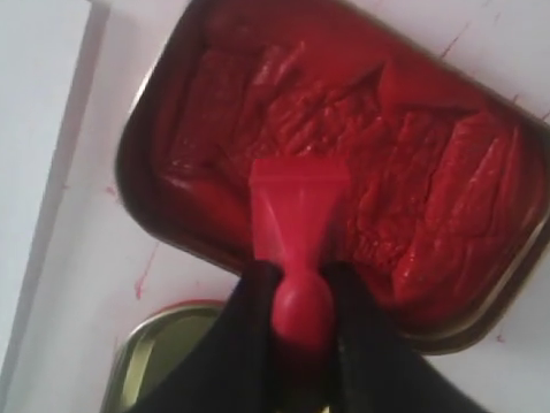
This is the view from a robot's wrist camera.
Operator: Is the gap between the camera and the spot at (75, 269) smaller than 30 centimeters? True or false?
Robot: True.
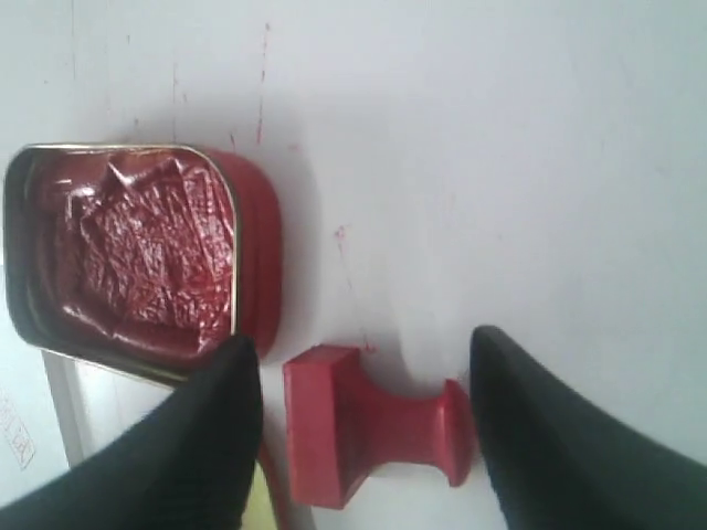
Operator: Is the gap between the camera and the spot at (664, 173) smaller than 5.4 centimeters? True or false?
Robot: False.
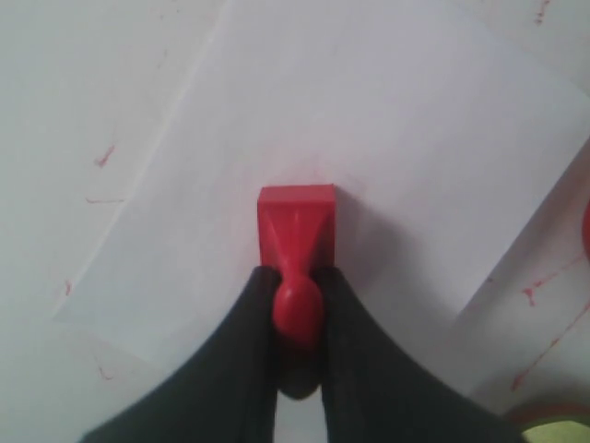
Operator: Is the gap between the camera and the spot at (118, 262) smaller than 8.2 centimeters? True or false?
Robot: False.
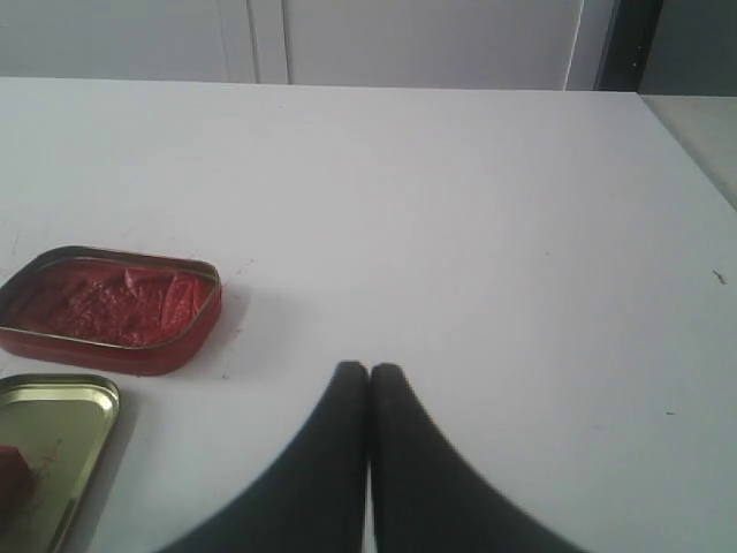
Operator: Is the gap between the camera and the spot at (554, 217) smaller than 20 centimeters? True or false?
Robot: False.
